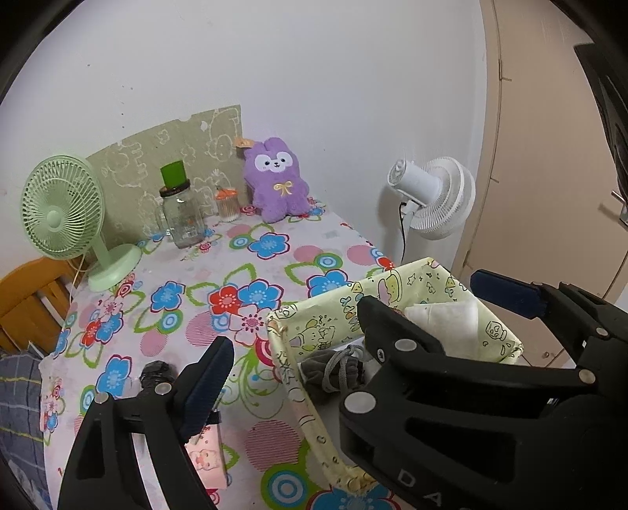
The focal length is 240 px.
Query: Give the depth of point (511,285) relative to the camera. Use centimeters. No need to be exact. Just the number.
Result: 11
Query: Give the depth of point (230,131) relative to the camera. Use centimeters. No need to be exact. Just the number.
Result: 50
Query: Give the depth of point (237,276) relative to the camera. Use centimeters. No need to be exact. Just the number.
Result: 40
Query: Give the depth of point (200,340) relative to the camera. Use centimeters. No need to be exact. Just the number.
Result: 30
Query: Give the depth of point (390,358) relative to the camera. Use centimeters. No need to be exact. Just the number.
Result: 7
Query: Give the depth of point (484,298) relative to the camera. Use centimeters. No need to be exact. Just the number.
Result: 13
